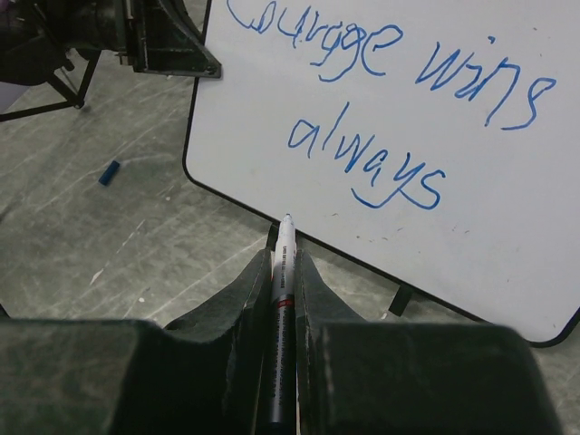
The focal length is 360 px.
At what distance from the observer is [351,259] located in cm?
36.1

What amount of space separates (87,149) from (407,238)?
21.46 inches

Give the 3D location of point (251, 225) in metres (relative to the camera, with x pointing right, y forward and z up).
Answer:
(-0.057, 0.444, -0.012)

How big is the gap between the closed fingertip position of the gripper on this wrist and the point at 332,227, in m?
0.22

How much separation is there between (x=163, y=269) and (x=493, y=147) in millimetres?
386

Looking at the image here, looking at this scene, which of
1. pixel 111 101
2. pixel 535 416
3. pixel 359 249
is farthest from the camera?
pixel 111 101

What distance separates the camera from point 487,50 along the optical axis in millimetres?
280

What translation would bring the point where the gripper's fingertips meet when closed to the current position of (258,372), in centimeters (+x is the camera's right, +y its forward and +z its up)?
(-0.5, -4.9, -2.6)

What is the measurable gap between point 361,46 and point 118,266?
0.40m

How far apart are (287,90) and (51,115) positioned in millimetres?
563

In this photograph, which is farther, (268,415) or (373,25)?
(373,25)

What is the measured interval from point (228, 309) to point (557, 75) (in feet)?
0.99

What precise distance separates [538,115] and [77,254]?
562 mm

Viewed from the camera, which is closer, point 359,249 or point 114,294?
point 359,249

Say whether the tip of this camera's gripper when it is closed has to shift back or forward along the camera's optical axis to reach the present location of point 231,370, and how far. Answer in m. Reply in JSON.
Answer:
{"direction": "back", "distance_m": 0.088}

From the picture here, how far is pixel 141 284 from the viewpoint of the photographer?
17.64 inches

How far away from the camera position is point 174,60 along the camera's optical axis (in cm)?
37.4

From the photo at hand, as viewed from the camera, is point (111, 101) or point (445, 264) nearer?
point (445, 264)

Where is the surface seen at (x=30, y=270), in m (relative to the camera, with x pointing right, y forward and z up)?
(-0.386, 0.510, -0.079)

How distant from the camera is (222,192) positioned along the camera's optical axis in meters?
0.42

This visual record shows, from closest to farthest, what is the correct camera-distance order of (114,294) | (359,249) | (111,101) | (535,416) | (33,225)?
(535,416) → (359,249) → (114,294) → (33,225) → (111,101)

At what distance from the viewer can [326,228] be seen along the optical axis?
1.211 ft

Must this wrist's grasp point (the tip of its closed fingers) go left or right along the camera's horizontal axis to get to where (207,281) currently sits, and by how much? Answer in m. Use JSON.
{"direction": "left", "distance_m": 0.101}

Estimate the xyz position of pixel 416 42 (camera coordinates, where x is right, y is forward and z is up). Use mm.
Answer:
(101, 299, 147)

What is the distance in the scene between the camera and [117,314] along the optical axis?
43.8 centimetres

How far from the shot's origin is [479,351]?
3.3 cm

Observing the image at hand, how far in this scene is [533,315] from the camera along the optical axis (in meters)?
0.29
